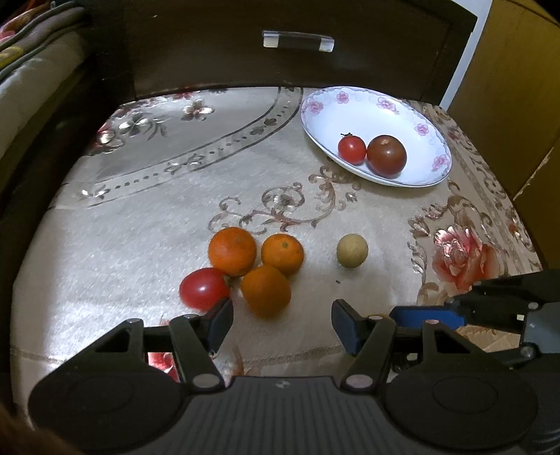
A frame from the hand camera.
Q1. What's the range from the camera to the point at x=208, y=219?
(A) 70cm
(B) 39cm
(C) 21cm
A1. C

Q2. Work out how far the point at x=163, y=311 is from the point at x=442, y=331.
(A) 10cm
(B) 17cm
A2. B

Q3. Is the point at x=239, y=157 farther from the camera than the point at x=442, y=331?
(A) No
(B) Yes
A3. B

Q4. Which of the point at x=225, y=62 and the point at x=163, y=311 is at the front, depth-wise?
(A) the point at x=225, y=62
(B) the point at x=163, y=311
A4. B

Q5. Tell me the distance between the camera and the point at x=114, y=185.
(A) 33cm
(B) 22cm
(C) 14cm
A5. B

Q6. How far is it from the point at x=225, y=62 over to the point at x=208, y=219?
(A) 12cm
(B) 23cm
(C) 6cm
A6. B

Q7. What's the spatial distance between the point at x=114, y=185 and the point at x=216, y=38?
(A) 14cm
(B) 35cm
(C) 22cm
(D) 9cm
A7. C

